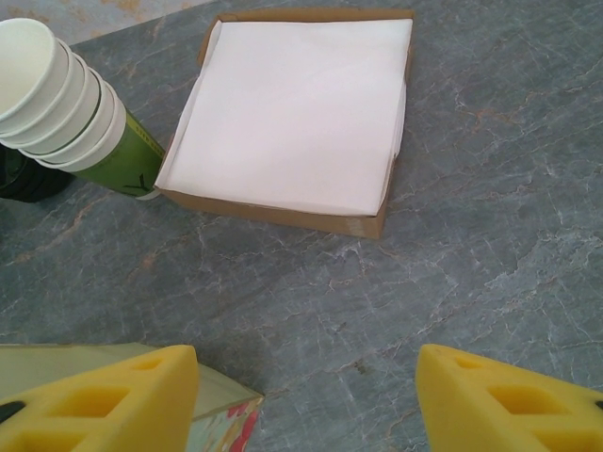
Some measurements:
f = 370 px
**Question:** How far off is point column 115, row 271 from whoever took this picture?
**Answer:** 0.385 metres

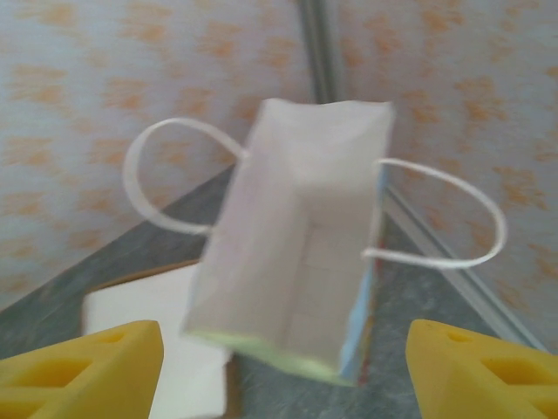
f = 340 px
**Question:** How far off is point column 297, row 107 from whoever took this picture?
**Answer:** 0.306 metres

